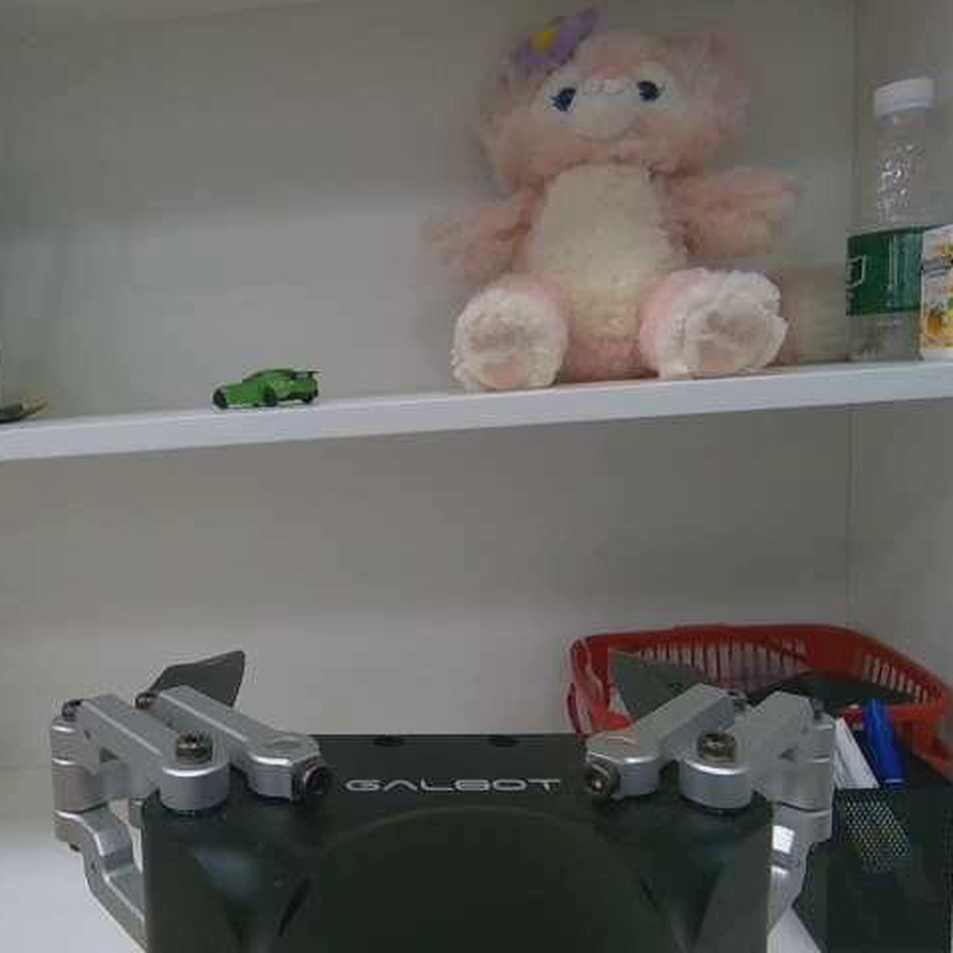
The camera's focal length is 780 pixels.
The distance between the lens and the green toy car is five hundred thirteen millimetres.
